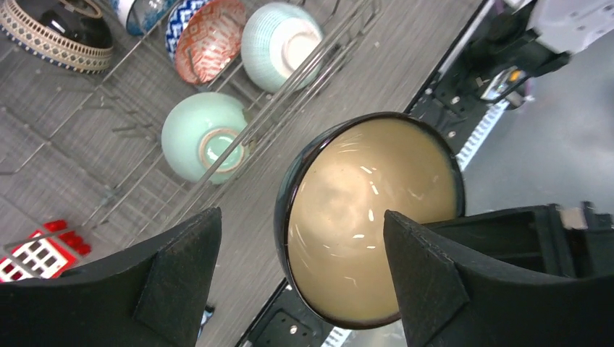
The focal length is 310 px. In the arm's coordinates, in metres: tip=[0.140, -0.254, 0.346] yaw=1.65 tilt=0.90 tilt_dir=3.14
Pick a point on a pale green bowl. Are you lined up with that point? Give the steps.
Pale green bowl: pixel (205, 122)
Where the gripper would land if it went straight down: (294, 205)
Error right in the image ~ -0.090 m
Error up in the image ~ 0.080 m
Image right, in the arm's axes = (cos(yaw), sin(yaw)) = (cos(1.65), sin(1.65)) = (-0.079, 0.997)
Image up, in the arm's axes = (-sin(yaw), cos(yaw)) = (-0.997, -0.079)
Move = error right * image right + error up * image up = -0.090 * (-0.079, 0.997) + 0.080 * (-0.997, -0.079) = (-0.073, -0.096) m
Target = tip + move = (0.140, -0.254) + (-0.073, -0.096) = (0.067, -0.350) m
Distance to move = sqrt((-0.073)**2 + (-0.096)**2) = 0.121 m
Lined up (within 0.02 m)? 0.121 >= 0.02, so no
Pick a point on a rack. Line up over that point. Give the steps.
Rack: pixel (86, 173)
Where the gripper would land if it went straight down: (294, 205)
Error right in the image ~ -0.284 m
Error up in the image ~ 0.026 m
Image right, in the arm's axes = (cos(yaw), sin(yaw)) = (cos(1.65), sin(1.65)) = (-0.079, 0.997)
Image up, in the arm's axes = (-sin(yaw), cos(yaw)) = (-0.997, -0.079)
Move = error right * image right + error up * image up = -0.284 * (-0.079, 0.997) + 0.026 * (-0.997, -0.079) = (-0.003, -0.285) m
Target = tip + move = (0.140, -0.254) + (-0.003, -0.285) = (0.137, -0.539) m
Distance to move = sqrt((-0.003)**2 + (-0.285)**2) = 0.285 m
Lined up before moving (within 0.02 m)? 0.285 >= 0.02, so no
